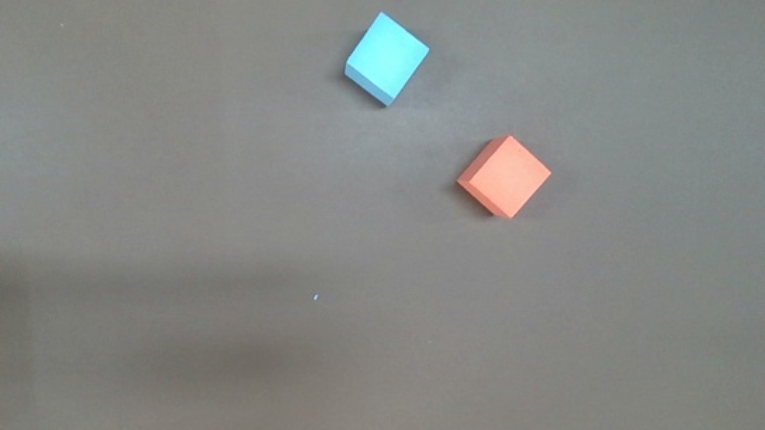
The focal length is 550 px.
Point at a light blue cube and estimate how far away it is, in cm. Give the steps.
Location: (388, 55)
Edge pixels: (364, 87), (405, 31)
Size in the image = √((405 - 364)² + (87 - 31)²) = 69 px
Real size ≈ 6.6 cm
Distance from the camera = focal length · real size / size in the image = 550 · 6.6 / 69 = 52.6 cm
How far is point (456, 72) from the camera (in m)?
0.591
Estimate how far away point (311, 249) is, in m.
0.634
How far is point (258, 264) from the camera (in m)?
0.640
